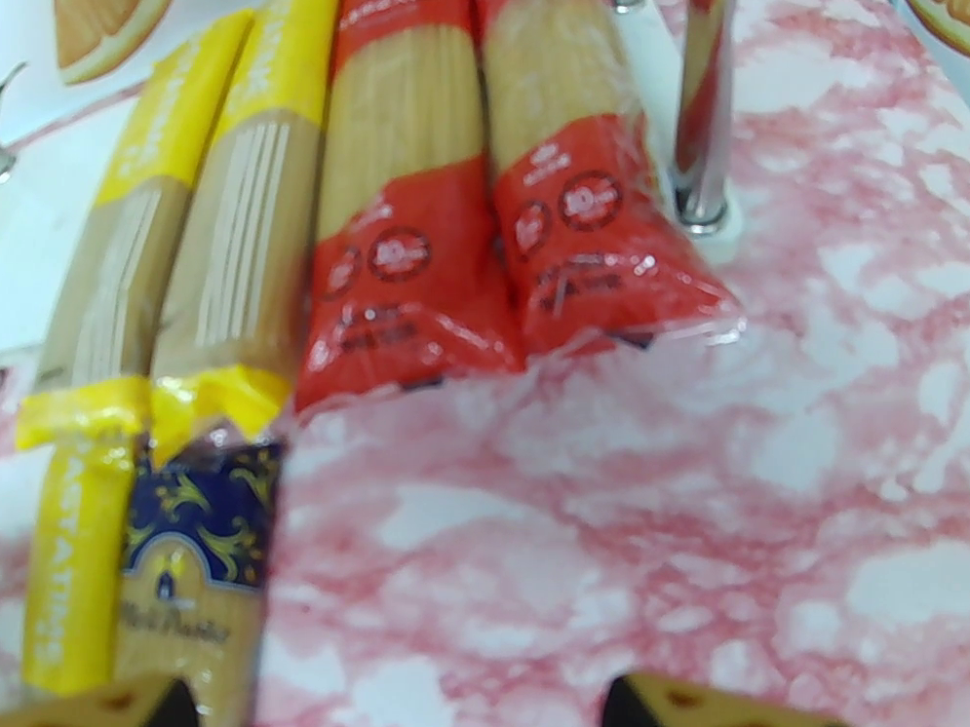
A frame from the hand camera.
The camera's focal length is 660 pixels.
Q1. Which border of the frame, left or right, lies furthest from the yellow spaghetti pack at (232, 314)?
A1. right

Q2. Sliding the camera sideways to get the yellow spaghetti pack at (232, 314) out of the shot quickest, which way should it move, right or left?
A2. right

